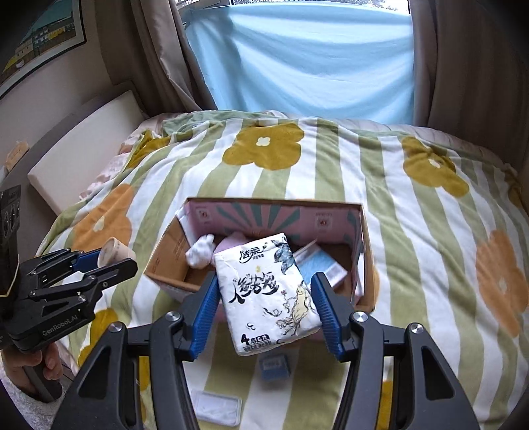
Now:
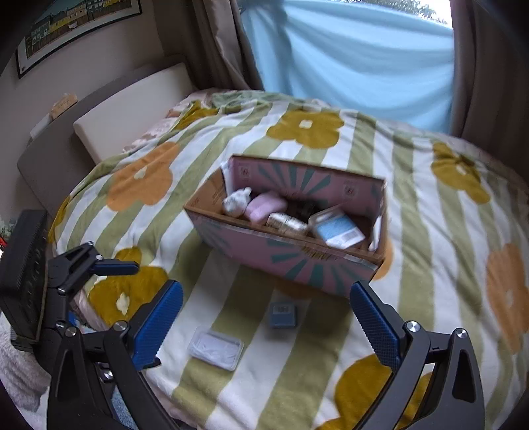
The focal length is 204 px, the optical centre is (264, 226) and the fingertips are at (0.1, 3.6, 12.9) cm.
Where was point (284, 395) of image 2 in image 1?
out of view
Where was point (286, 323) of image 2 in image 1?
[279, 377]
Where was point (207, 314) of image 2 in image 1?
[197, 375]
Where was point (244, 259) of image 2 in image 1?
[221, 316]
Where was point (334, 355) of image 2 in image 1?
[334, 395]
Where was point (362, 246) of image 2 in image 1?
[346, 284]
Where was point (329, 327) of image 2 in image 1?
[324, 371]
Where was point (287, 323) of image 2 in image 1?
[280, 376]
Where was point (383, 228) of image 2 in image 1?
[366, 264]
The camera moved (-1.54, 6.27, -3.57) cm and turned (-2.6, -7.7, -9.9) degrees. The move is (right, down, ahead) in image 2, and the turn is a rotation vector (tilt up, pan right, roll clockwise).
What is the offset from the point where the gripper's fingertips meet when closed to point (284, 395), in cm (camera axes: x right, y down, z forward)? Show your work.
Same point in image 1: out of view, so can't triangulate
Estimated depth ≈ 21.3 cm
Right of the camera ≈ 2.8 cm
Down from the camera ≈ 23.7 cm
Offset = (right, down, depth) − fingertips = (2.8, 23.7, 21.3) − (0.1, 3.6, 12.9) = (2.7, 20.1, 8.4) cm
Would the fingertips close on that exact spot? no
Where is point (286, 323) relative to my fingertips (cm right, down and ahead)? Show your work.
Same point in image 1: (279, 377)
Lens distortion: too large to triangulate
Estimated depth ≈ 26.9 cm
Right of the camera ≈ 3.1 cm
Down from the camera ≈ 14.0 cm
Offset = (right, down, depth) − fingertips = (3.1, 14.0, 26.9) − (0.1, 3.6, 12.9) = (3.0, 10.4, 14.0) cm
Would the fingertips close on that exact spot? no
